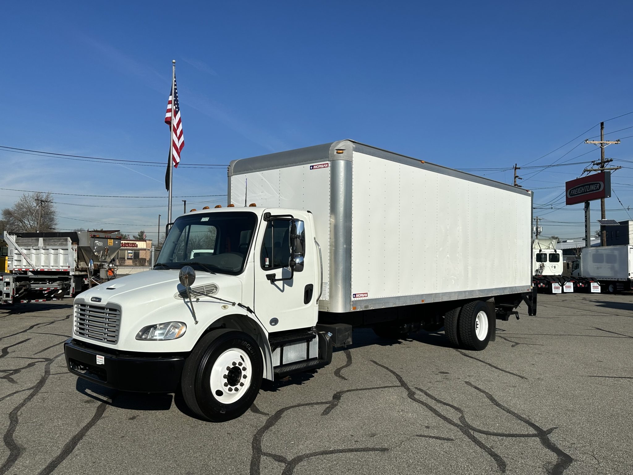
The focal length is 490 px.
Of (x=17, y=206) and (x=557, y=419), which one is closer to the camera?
(x=557, y=419)

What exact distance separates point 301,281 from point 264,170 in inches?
80.6

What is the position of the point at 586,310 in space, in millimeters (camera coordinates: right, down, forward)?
(9822, 2674, 17672)

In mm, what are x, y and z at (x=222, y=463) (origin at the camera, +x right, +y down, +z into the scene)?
(-807, 1931, 4145)

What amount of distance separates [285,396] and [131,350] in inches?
87.0

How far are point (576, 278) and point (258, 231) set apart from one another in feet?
98.5

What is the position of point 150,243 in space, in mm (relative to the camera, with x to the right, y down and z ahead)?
(-22727, 828, 66625)

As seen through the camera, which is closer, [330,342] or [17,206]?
[330,342]

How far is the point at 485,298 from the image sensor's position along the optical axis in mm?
10086

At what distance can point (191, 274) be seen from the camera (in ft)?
15.4

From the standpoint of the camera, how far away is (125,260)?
60062 mm

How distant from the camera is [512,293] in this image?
10453 mm

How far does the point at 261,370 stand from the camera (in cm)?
545

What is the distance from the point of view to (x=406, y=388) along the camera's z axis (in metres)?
6.64

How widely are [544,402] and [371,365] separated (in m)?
2.75

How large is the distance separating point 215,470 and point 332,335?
275cm

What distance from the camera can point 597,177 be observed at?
37250 mm

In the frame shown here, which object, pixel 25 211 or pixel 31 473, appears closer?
pixel 31 473

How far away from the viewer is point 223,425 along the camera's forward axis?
198 inches

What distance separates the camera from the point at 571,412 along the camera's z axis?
5.63m

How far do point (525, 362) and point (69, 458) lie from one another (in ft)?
23.4

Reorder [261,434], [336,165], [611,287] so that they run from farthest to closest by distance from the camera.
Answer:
[611,287], [336,165], [261,434]

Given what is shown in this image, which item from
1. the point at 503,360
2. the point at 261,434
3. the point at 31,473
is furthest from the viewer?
the point at 503,360
